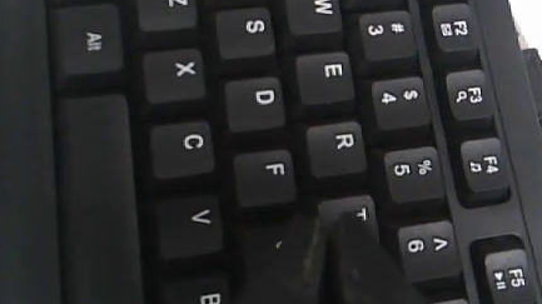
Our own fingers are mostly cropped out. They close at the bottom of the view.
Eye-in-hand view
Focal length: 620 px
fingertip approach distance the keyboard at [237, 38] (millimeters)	56
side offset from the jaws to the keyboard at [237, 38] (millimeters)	23 to the left
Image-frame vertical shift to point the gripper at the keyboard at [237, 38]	up
